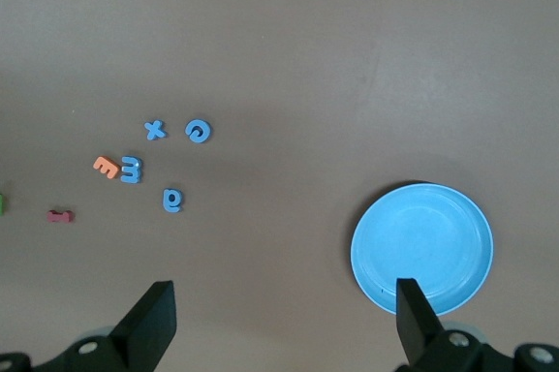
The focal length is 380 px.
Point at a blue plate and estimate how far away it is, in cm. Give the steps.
Pixel: (422, 232)
Edges: (352, 245), (492, 251)
Apparent size = √((492 - 352)² + (251 - 245)²) = 140 px
Actual size ≈ 19.6 cm
Distance = focal length · actual size / apparent size = 380 · 19.6 / 140 = 53.2 cm
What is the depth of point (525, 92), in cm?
51.0
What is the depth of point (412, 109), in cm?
51.6
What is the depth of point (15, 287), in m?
0.56
